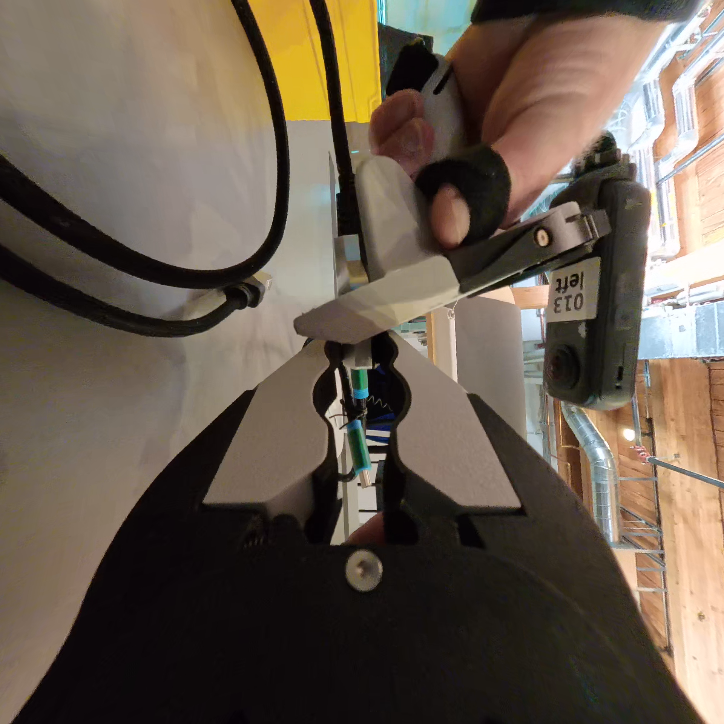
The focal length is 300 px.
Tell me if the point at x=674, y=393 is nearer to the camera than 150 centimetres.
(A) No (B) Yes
A
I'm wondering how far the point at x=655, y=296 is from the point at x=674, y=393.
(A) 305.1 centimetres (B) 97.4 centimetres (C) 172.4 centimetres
B
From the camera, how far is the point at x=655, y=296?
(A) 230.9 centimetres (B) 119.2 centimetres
A
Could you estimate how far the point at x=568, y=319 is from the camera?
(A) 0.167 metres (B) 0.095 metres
A
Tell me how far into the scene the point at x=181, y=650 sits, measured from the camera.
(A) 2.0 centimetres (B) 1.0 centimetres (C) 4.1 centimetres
C
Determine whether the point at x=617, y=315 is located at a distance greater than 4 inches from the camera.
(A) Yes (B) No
A
